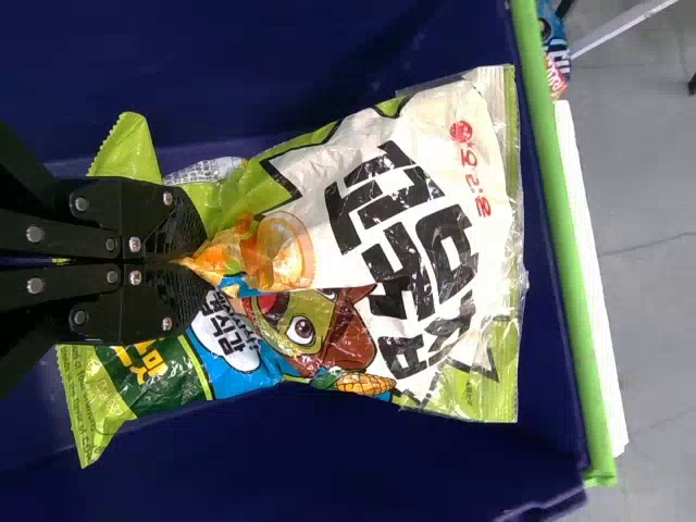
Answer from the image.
**Question:** Tell me the distance between the camera and the spot at (x=255, y=136). Answer in a sentence.
**Answer:** From the viewpoint of this photo, the spot at (x=255, y=136) is 32.2 cm away.

**Question:** Tell me how far into the scene the spot at (x=37, y=451) sits, measured from the camera. Answer in a sentence.
**Answer:** The z-distance from the camera to the spot at (x=37, y=451) is 26.8 cm.

**Question:** How much is the distance from the spot at (x=274, y=121) to the spot at (x=255, y=136)? Answer in a sentence.
**Answer:** The spot at (x=255, y=136) lies at a distance from the spot at (x=274, y=121) of about 2.4 cm.

